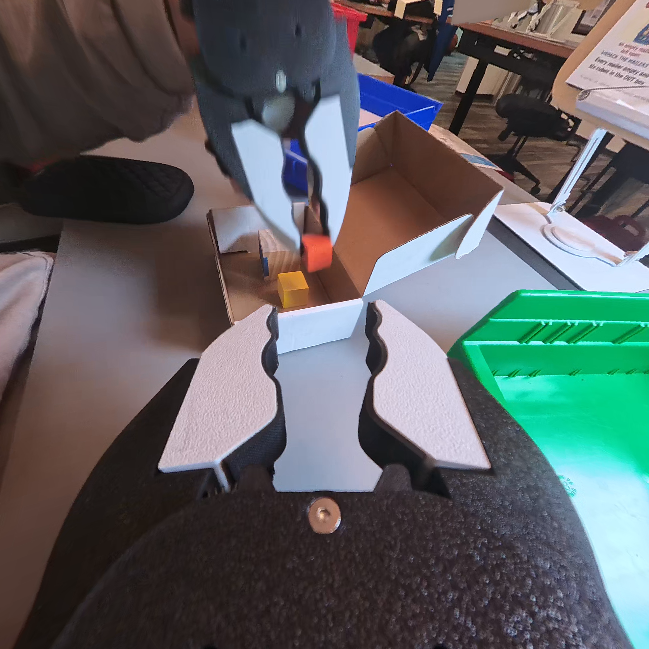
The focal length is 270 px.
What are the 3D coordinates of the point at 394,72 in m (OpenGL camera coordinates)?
(0.779, 2.789, -3.010)

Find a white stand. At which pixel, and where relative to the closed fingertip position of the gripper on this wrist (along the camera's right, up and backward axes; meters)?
(574, 236), offset (0.396, 0.131, -0.288)

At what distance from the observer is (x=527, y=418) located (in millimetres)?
237

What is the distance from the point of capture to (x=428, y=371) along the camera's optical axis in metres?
0.087

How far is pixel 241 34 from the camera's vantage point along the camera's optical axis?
0.136 meters

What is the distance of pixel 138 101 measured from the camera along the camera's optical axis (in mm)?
215

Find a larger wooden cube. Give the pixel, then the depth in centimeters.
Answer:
[277,256], 27.7 centimeters

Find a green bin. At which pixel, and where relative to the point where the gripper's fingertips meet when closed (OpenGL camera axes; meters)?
(561, 351), offset (0.207, -0.032, -0.093)

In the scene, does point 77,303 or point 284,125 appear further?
point 77,303

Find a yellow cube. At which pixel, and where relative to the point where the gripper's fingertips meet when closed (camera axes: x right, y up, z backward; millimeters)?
(292, 289), offset (-30, 25, -117)

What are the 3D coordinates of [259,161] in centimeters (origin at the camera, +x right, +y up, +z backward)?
(-4.0, 10.2, -17.0)

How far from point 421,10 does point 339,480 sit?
12.682ft

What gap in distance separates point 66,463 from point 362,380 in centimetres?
21.5

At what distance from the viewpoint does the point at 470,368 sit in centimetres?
20.6

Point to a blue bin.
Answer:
(397,98)

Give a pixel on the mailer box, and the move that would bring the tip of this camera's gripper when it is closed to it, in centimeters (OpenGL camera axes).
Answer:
(316, 325), offset (-0.6, -0.9, -8.1)

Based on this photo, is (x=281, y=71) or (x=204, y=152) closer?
(x=281, y=71)

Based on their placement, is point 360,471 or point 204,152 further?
point 204,152

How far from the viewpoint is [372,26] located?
304.7 centimetres

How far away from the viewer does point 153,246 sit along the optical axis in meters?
0.309

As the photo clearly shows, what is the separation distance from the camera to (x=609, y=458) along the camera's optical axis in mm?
225

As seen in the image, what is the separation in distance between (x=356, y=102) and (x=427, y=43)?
407.7cm

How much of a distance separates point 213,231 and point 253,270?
0.056 metres
